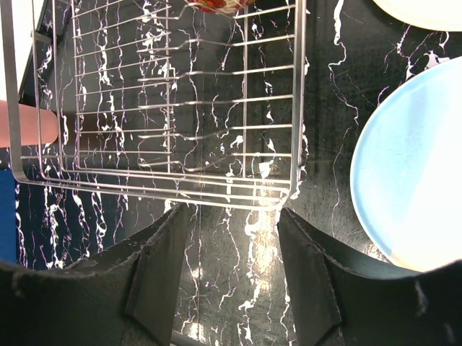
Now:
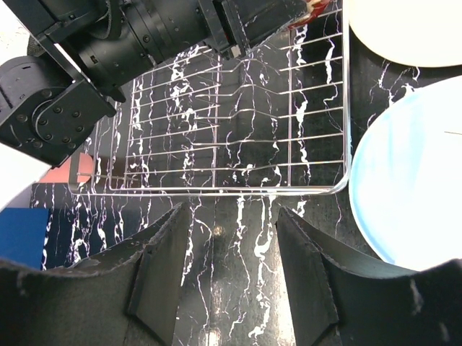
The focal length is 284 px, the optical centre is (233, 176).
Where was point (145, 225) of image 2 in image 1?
[125, 195]
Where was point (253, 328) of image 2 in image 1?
[243, 302]
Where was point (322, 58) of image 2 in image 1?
[330, 9]
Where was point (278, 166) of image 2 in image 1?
[272, 140]
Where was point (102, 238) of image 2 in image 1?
[79, 205]
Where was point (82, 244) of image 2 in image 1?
[58, 209]
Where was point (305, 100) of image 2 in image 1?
[307, 63]
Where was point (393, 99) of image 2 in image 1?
[411, 70]
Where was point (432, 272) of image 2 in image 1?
on the gripper
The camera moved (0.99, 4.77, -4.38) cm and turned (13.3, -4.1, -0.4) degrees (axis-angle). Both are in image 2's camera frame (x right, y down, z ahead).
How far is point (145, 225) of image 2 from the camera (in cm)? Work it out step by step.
In image 1: (125, 195)
Lens distortion: small
Corrected for the turn = (125, 195) rotated by (-13.3, 4.1, 0.4) degrees = (143, 261)
Parallax in y = 261 - 225 = 36 px
Pixels from centre = 261 - 176 = 85 px
Depth = (focal length × move down - pixels from centre × move ahead) / parallax = (284 × 4.77 - 85 × (-4.38)) / 36 = (1354.68 - (-372.3)) / 36 = 1726.98 / 36 = 48.0 cm
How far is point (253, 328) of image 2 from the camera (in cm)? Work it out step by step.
In image 1: (243, 302)
Lens distortion: small
Corrected for the turn = (243, 302) rotated by (-13.3, 4.1, 0.4) degrees = (265, 393)
Parallax in y = 393 - 328 = 65 px
Pixels from centre = 393 - 176 = 217 px
Depth = (focal length × move down - pixels from centre × move ahead) / parallax = (284 × 4.77 - 217 × (-4.38)) / 65 = (1354.68 - (-950.46)) / 65 = 2305.14 / 65 = 35.5 cm
